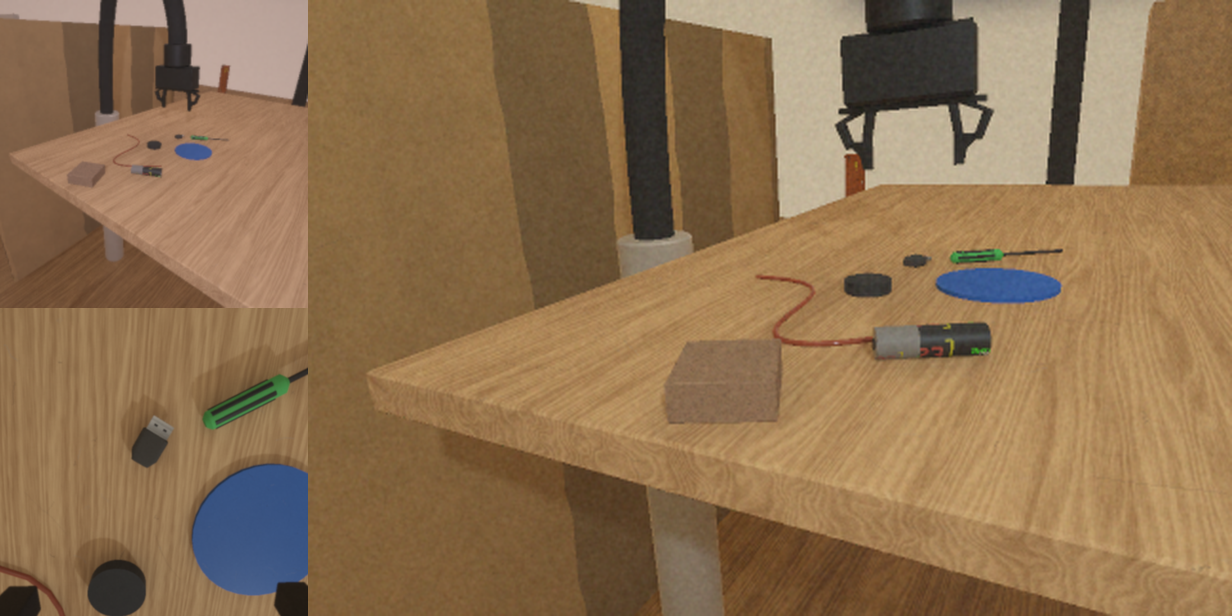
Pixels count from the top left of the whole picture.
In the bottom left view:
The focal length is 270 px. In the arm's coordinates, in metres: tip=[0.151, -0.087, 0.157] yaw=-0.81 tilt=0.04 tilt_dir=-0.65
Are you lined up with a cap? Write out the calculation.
Cap: pixel (117, 588)
Going straight down, the gripper lands at: (151, 492)
Offset right in the picture ≈ -0.025 m
Offset up in the picture ≈ -0.066 m
Picture right, in the arm's axes = (cos(yaw), sin(yaw)) = (cos(-0.81), sin(-0.81)) = (0.689, -0.724)
Picture up, in the arm's axes = (-sin(yaw), cos(yaw)) = (0.724, 0.689)
Move = offset right × picture right + offset up × picture up = -0.025 × (0.689, -0.724) + (-0.066) × (0.724, 0.689) = (-0.065, -0.027) m
New position = tip + move = (0.151, -0.087) + (-0.065, -0.027) = (0.086, -0.114) m
Length of the move = √((-0.065)² + (-0.027)²) = 0.070 m
Lined up (within 0.02 m)? 0.070 ≥ 0.02, so no
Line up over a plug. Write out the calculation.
Plug: pixel (151, 442)
Going straight down, the gripper lands at: (151, 492)
Offset right in the picture ≈ 0.001 m
Offset up in the picture ≈ 0.035 m
Picture right, in the arm's axes = (cos(yaw), sin(yaw)) = (cos(-0.81), sin(-0.81)) = (0.689, -0.724)
Picture up, in the arm's axes = (-sin(yaw), cos(yaw)) = (0.724, 0.689)
Move = offset right × picture right + offset up × picture up = 0.001 × (0.689, -0.724) + 0.035 × (0.724, 0.689) = (0.026, 0.023) m
New position = tip + move = (0.151, -0.087) + (0.026, 0.023) = (0.177, -0.064) m
Length of the move = √(0.026² + 0.023²) = 0.035 m
Lined up before the move (within 0.02 m)? 0.035 ≥ 0.02, so no
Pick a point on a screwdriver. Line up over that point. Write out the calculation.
Screwdriver: pixel (271, 389)
Going straight down, the gripper lands at: (151, 492)
Offset right in the picture ≈ 0.068 m
Offset up in the picture ≈ 0.065 m
Picture right, in the arm's axes = (cos(yaw), sin(yaw)) = (cos(-0.81), sin(-0.81)) = (0.689, -0.724)
Picture up, in the arm's axes = (-sin(yaw), cos(yaw)) = (0.724, 0.689)
Move = offset right × picture right + offset up × picture up = 0.068 × (0.689, -0.724) + 0.065 × (0.724, 0.689) = (0.094, -0.004) m
New position = tip + move = (0.151, -0.087) + (0.094, -0.004) = (0.245, -0.091) m
Length of the move = √(0.094² + (-0.004)²) = 0.094 m
Lined up before the move (within 0.02 m)? 0.094 ≥ 0.02, so no
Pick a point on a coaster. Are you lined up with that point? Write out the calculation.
Coaster: pixel (262, 528)
Going straight down, the gripper lands at: (151, 492)
Offset right in the picture ≈ 0.078 m
Offset up in the picture ≈ -0.027 m
Picture right, in the arm's axes = (cos(yaw), sin(yaw)) = (cos(-0.81), sin(-0.81)) = (0.689, -0.724)
Picture up, in the arm's axes = (-sin(yaw), cos(yaw)) = (0.724, 0.689)
Move = offset right × picture right + offset up × picture up = 0.078 × (0.689, -0.724) + (-0.027) × (0.724, 0.689) = (0.034, -0.075) m
New position = tip + move = (0.151, -0.087) + (0.034, -0.075) = (0.185, -0.162) m
Length of the move = √(0.034² + (-0.075)²) = 0.082 m
Lined up (within 0.02 m)? 0.082 ≥ 0.02, so no
